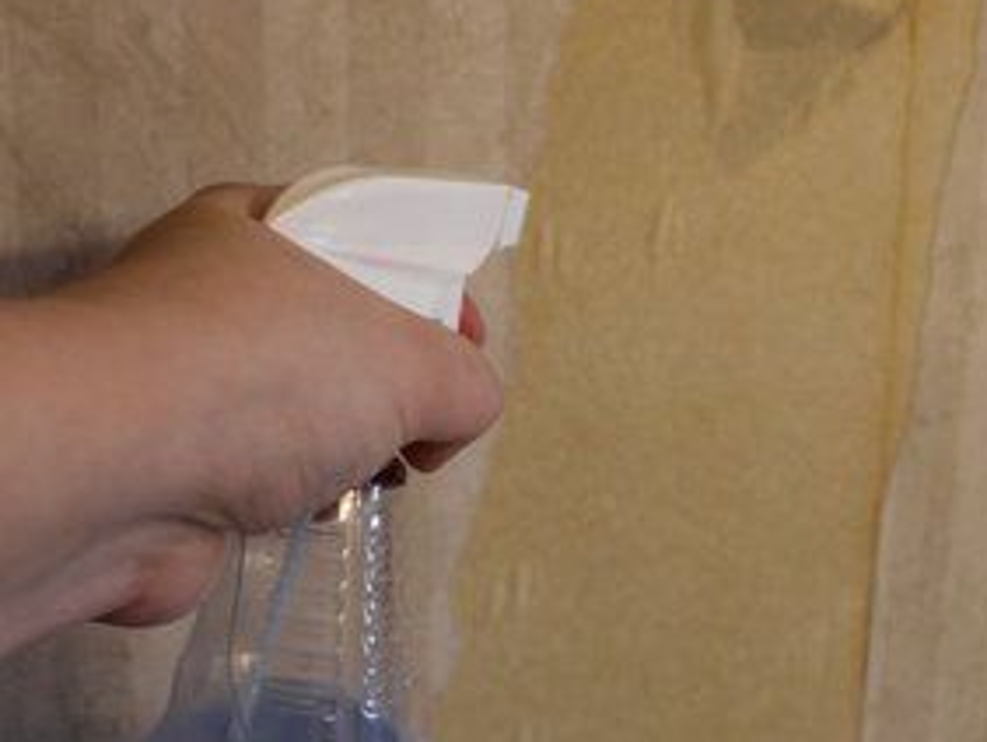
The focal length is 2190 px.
What is the distance between the camera and the spray bottle cap at (404, 232)? (in centimeters)
=> 63 centimetres.
Tell me how far into the scene the surface at (740, 180) sits, measured from the camera. (in centimeters)
=> 86 centimetres.
How far does the surface at (684, 614) lie from the point of view of this shot? (in centimeters)
=> 89 centimetres.
Tell me if the surface at (775, 376) is beyond 50 centimetres from the camera. Return a boolean.
=> True
